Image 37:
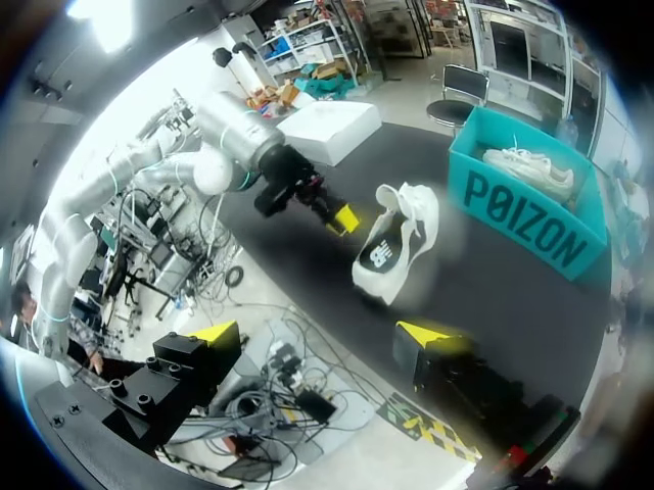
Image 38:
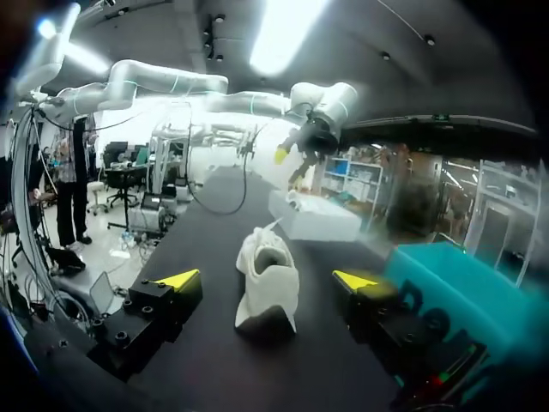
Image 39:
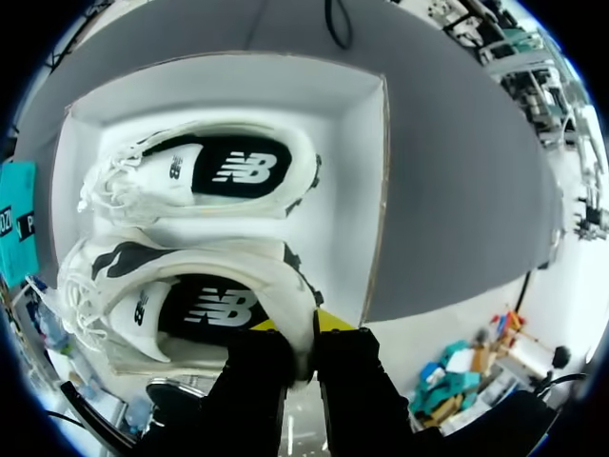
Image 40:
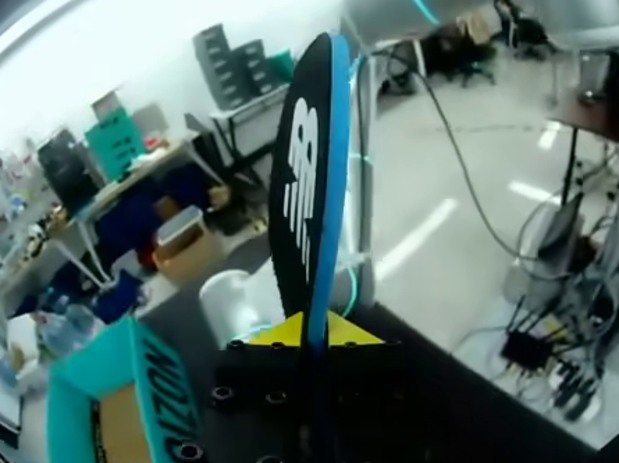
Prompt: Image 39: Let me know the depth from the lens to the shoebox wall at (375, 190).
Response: 14.9 centimetres

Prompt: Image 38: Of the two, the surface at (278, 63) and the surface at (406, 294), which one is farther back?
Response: the surface at (278, 63)

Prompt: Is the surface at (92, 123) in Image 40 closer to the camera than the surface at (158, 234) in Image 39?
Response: nope

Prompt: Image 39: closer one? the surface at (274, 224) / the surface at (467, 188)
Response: the surface at (274, 224)

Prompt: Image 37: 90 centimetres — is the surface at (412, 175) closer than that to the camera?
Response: yep

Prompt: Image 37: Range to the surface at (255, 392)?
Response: 93.4 centimetres

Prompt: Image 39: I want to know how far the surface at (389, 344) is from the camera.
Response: 131.4 centimetres

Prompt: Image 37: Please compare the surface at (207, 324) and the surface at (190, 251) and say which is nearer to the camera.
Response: the surface at (207, 324)

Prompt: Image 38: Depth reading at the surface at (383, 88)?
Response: 223.9 centimetres

